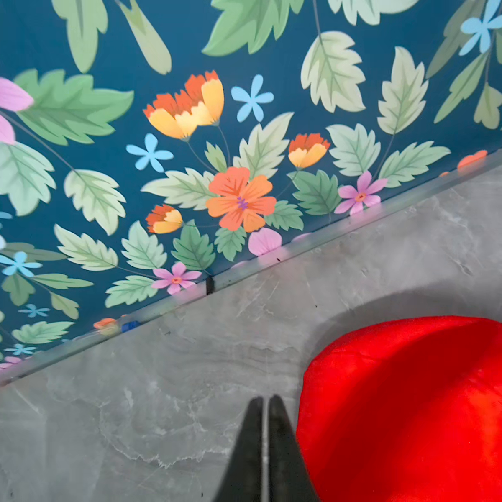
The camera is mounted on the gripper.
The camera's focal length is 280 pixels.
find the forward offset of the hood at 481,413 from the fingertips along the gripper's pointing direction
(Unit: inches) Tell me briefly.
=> Looks like 1.5 inches.
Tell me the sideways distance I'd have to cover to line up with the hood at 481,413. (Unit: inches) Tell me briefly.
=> Something like 4.5 inches right.
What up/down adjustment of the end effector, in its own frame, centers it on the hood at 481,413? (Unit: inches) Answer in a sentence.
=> Shift 2.1 inches down.
